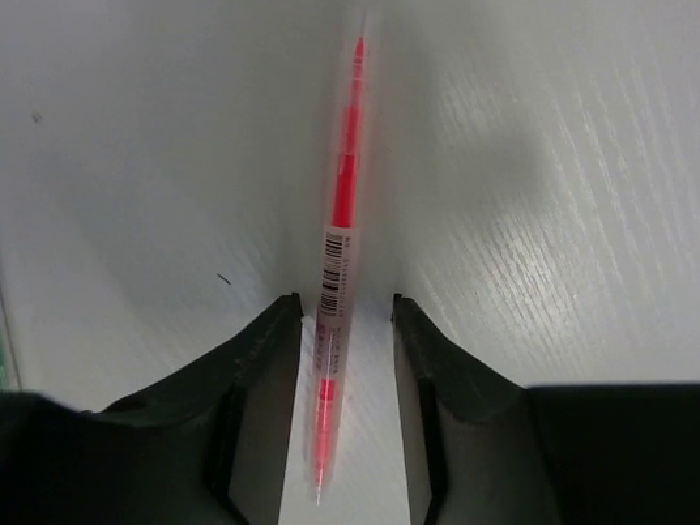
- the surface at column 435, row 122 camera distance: 12.7 cm
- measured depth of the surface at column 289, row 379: 13.3 cm
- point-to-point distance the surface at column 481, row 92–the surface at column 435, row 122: 1.3 cm
